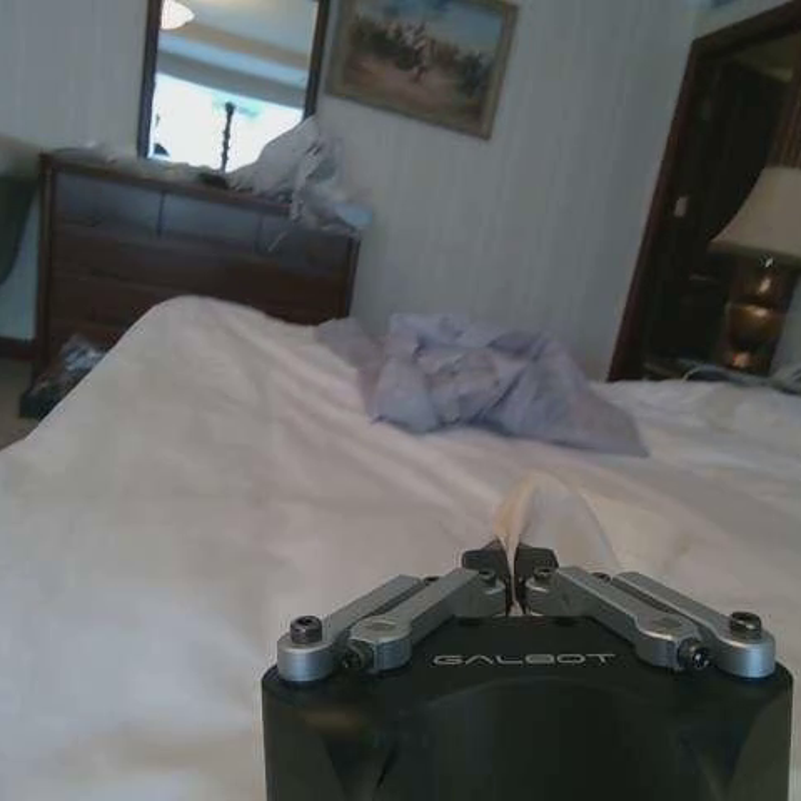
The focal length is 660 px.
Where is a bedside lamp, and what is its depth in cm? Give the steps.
Location: (778, 234)
Opposite edges: (767, 167), (775, 351)
Size in the image = √((775 − 767)² + (351 − 167)²) = 184 px
Physical size ≈ 66.8 cm
Distance = focal length × physical size ÷ size in the image = 660 × 66.8 ÷ 184 = 239.6 cm
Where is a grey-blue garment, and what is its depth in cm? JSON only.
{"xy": [444, 371], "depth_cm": 82.8}
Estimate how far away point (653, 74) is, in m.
3.36
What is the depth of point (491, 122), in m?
3.19
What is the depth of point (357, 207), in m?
2.67
